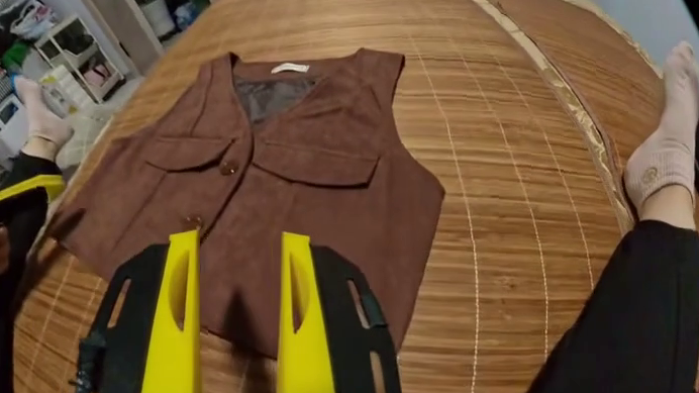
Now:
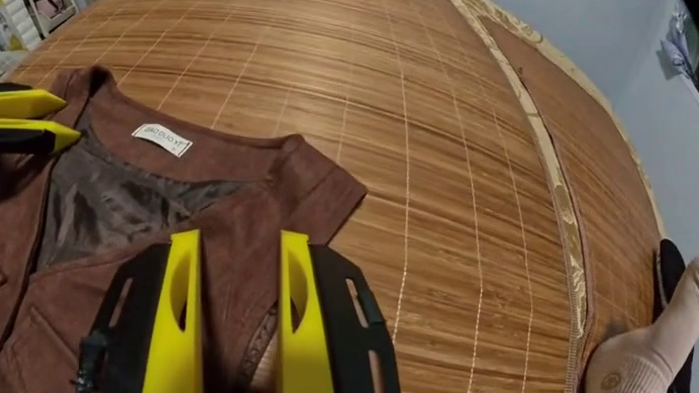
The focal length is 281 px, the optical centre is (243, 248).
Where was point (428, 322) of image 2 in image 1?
[472, 145]
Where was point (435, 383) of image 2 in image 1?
[492, 174]
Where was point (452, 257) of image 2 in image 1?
[473, 114]
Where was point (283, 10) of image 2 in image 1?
[316, 19]
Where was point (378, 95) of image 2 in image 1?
[398, 50]
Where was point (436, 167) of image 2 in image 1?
[448, 76]
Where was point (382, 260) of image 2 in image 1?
[430, 122]
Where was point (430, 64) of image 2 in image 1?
[427, 23]
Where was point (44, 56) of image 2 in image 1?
[152, 86]
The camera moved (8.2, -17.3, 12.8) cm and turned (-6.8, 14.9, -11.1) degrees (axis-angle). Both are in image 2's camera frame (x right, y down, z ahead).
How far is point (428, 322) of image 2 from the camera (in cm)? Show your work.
Same point in image 1: (472, 145)
Lens distortion: too large to triangulate
Estimated depth ≈ 19.5 cm
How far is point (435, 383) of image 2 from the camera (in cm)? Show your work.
Same point in image 1: (492, 174)
Lens distortion: too large to triangulate
Estimated depth ≈ 17.5 cm
